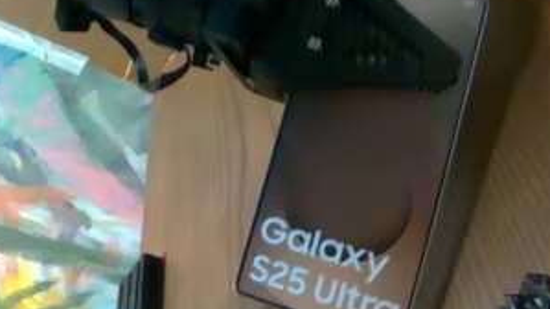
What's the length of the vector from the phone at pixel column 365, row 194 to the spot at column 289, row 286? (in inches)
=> 2.1 in
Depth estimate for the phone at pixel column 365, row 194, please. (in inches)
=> 10.8 in
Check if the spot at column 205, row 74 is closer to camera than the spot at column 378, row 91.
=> no
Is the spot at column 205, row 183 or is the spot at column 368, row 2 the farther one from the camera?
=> the spot at column 205, row 183
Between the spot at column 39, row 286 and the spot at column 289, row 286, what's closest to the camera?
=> the spot at column 289, row 286
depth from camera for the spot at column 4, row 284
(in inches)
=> 47.2 in
